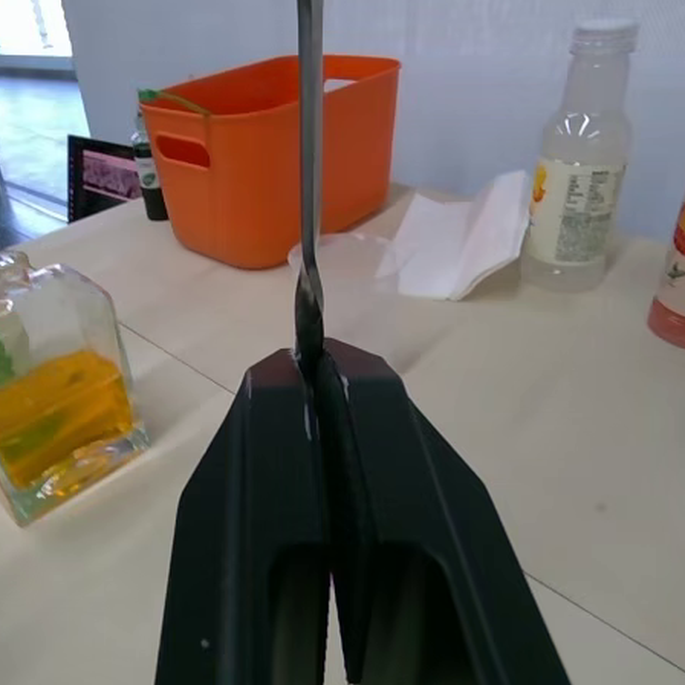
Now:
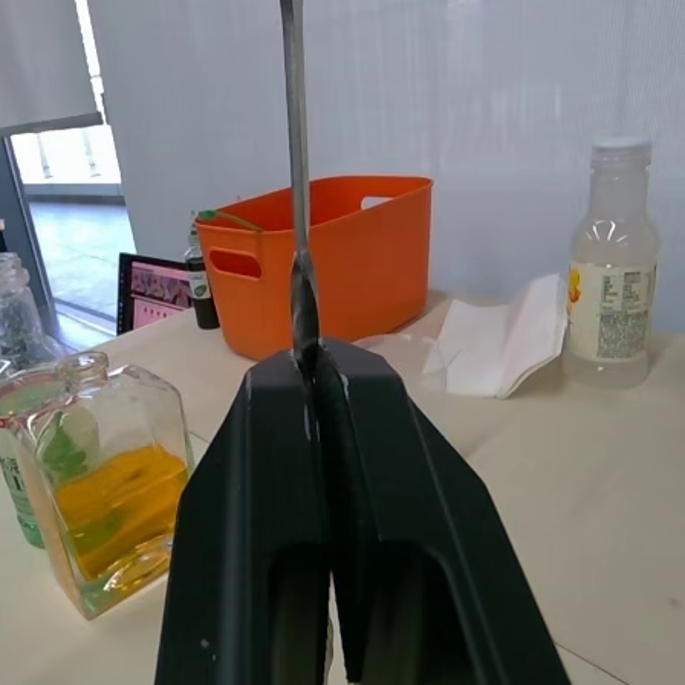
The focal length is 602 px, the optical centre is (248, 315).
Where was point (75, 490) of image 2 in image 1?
[2, 397]
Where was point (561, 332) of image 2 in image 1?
[521, 233]
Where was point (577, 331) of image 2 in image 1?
[537, 232]
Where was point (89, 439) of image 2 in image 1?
[15, 343]
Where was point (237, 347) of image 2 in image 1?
[187, 242]
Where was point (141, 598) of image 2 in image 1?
[80, 503]
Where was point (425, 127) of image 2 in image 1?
[398, 1]
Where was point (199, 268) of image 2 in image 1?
[146, 154]
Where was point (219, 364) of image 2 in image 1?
[168, 260]
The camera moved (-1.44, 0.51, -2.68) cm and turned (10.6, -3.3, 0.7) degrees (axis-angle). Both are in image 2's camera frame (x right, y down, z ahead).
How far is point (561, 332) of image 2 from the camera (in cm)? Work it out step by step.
Same point in image 1: (521, 233)
Lens distortion: small
With the camera's turn undone = (521, 233) rotated by (-10.6, 3.3, -0.7) degrees = (561, 341)
Parallax in y = 341 - 332 = 9 px, too small to triangulate
Depth ~ 49.2 cm
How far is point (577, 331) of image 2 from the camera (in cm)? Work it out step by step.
Same point in image 1: (537, 232)
Lens distortion: small
With the camera's turn undone = (537, 232) rotated by (-10.6, 3.3, -0.7) degrees = (578, 339)
Parallax in y = 339 - 331 = 8 px, too small to triangulate
Depth ~ 48.0 cm
